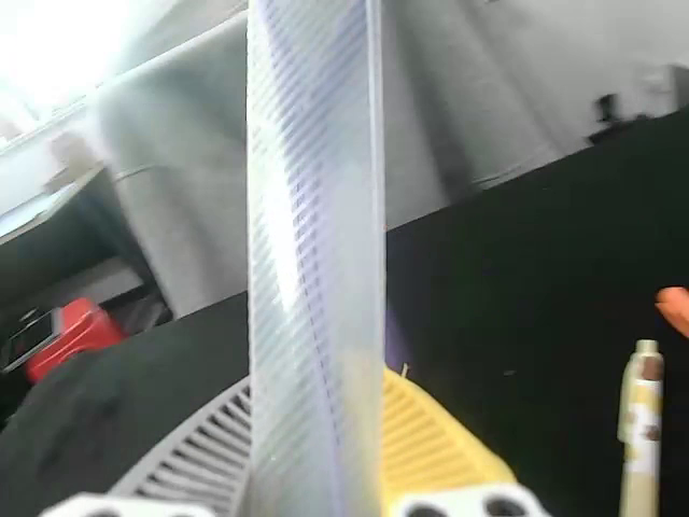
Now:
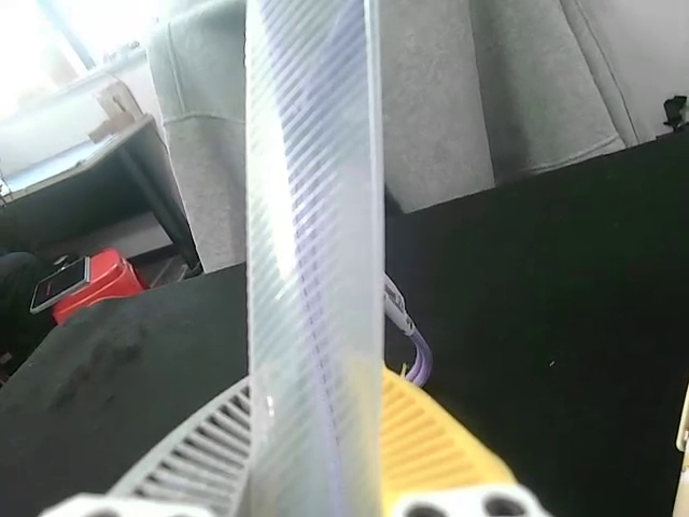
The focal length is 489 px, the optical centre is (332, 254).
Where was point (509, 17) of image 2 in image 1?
[436, 49]
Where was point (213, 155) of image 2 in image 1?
[173, 203]
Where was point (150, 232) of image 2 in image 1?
[117, 276]
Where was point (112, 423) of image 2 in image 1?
[100, 478]
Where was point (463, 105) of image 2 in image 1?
[403, 132]
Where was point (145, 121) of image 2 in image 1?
[102, 166]
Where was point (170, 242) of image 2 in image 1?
[140, 283]
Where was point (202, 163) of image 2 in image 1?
[163, 211]
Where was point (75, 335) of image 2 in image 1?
[54, 395]
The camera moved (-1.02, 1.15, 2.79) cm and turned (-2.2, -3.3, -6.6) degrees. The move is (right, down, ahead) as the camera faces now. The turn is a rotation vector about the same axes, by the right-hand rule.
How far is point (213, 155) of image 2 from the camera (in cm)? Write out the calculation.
In image 1: (173, 203)
Lens distortion: small
Corrected for the turn = (173, 203) rotated by (2.2, 3.3, 6.6) degrees = (211, 169)
Parallax in y = 169 - 155 = 14 px
Pixels from centre = 169 - 254 = -85 px
Depth = (focal length * move down - pixels from centre * move ahead) / parallax = (489 * 1.15 - (-85) * 2.79) / 14 = (562.35 - (-237.15)) / 14 = 799.5 / 14 = 57.1 cm
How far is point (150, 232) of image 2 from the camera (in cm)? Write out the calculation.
In image 1: (117, 276)
Lens distortion: small
Corrected for the turn = (117, 276) rotated by (2.2, 3.3, 6.6) degrees = (150, 234)
Parallax in y = 234 - 232 = 2 px, too small to triangulate
Depth by eye ≈ 233.5 cm
